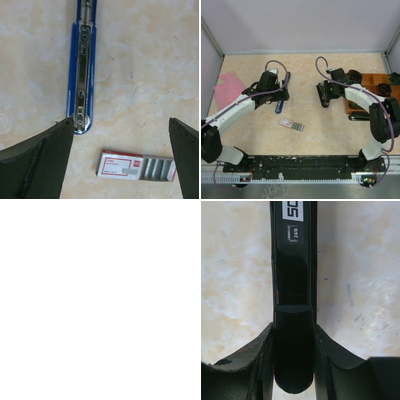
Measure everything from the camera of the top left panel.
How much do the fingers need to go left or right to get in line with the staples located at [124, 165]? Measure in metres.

right 0.006 m

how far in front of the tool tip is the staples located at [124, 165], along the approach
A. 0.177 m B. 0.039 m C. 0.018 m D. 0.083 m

C

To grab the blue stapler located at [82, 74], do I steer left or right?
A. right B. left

B

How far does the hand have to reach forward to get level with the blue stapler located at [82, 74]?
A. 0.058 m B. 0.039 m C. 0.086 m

C

